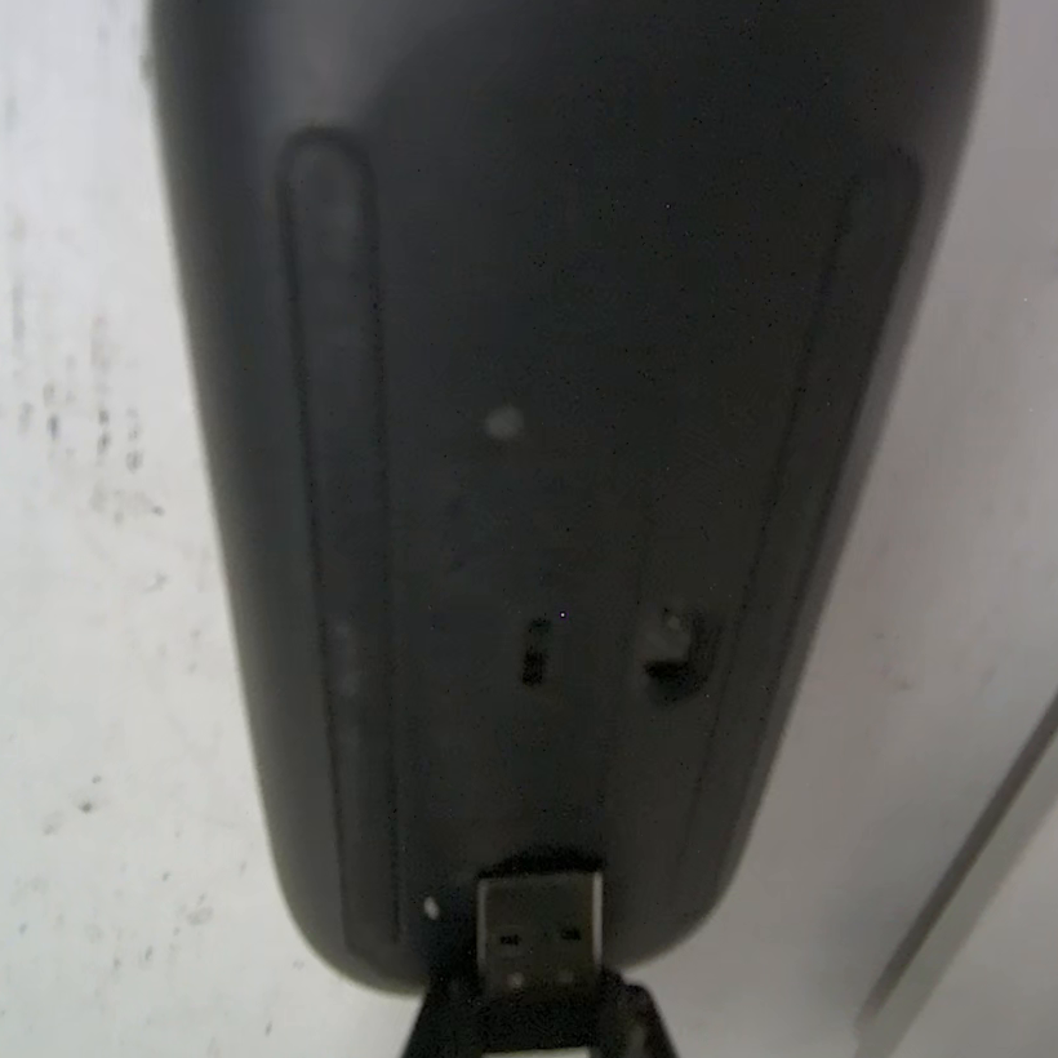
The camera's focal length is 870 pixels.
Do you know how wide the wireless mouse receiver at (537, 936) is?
13 mm
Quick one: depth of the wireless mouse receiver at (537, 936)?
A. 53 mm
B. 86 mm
B. 86 mm
